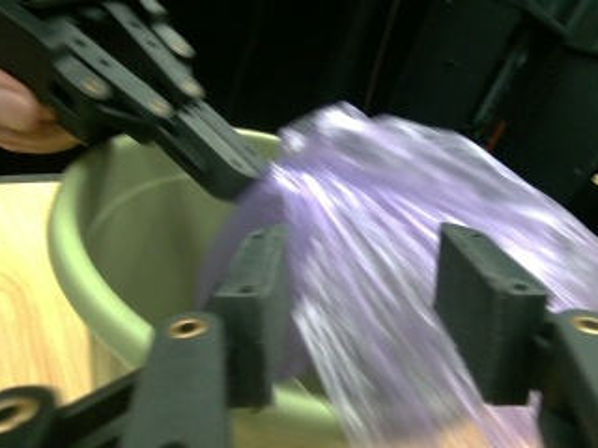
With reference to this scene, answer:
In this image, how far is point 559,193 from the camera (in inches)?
58.90

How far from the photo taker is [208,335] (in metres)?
0.064

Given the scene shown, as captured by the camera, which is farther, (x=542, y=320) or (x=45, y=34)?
(x=45, y=34)

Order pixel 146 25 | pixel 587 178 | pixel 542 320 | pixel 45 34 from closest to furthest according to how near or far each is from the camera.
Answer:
1. pixel 542 320
2. pixel 45 34
3. pixel 146 25
4. pixel 587 178

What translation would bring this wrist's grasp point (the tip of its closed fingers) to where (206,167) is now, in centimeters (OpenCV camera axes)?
(-5.4, -3.0, 5.6)

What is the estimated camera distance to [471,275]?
79mm

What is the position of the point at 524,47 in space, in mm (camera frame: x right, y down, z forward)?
(1009, -792, 1744)

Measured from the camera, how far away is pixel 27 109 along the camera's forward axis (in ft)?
0.506

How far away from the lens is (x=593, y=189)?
1560mm

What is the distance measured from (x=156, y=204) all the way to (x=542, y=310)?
0.223 meters

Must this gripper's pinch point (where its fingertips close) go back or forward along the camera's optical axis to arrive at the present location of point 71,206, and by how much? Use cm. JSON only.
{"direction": "forward", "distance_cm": 5.0}

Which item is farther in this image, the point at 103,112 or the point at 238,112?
the point at 238,112

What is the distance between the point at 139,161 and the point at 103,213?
0.037 m

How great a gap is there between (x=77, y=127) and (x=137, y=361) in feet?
0.362

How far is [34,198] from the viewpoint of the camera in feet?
1.512

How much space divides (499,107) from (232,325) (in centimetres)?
214.2

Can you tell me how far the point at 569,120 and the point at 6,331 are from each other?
1.840 m

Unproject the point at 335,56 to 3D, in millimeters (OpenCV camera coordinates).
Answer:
(138, -623, 1504)

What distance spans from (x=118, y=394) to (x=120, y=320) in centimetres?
5.0

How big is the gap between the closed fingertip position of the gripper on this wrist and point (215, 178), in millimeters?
80

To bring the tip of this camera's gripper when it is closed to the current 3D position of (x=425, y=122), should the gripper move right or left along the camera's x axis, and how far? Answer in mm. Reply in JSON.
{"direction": "right", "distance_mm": 488}

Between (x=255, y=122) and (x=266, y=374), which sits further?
(x=255, y=122)

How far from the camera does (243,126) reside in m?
1.586

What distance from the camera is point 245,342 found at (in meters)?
0.073

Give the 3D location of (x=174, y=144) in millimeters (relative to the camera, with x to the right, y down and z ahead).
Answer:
(-48, -31, 162)

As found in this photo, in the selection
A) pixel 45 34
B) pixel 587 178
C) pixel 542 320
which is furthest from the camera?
pixel 587 178

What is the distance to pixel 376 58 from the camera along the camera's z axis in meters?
1.514
